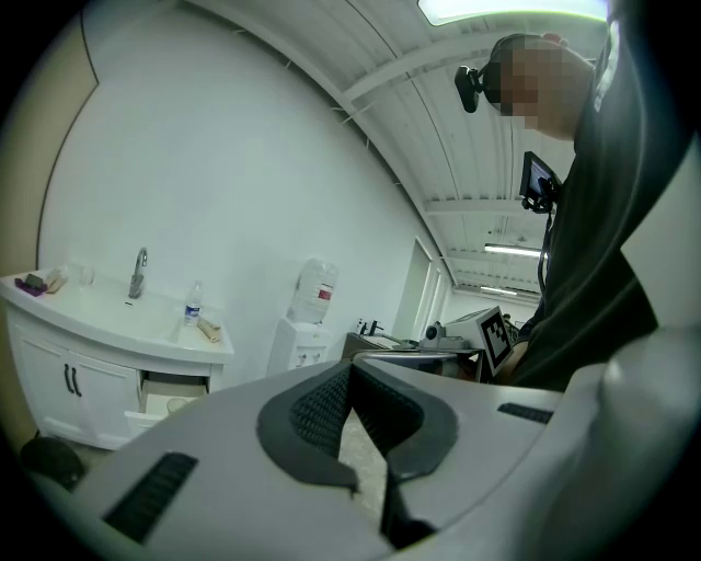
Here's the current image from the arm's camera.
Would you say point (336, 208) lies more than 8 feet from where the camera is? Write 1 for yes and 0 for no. 0
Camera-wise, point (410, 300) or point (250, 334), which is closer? point (250, 334)
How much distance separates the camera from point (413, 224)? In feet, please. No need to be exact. 8
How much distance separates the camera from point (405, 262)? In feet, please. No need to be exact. 8
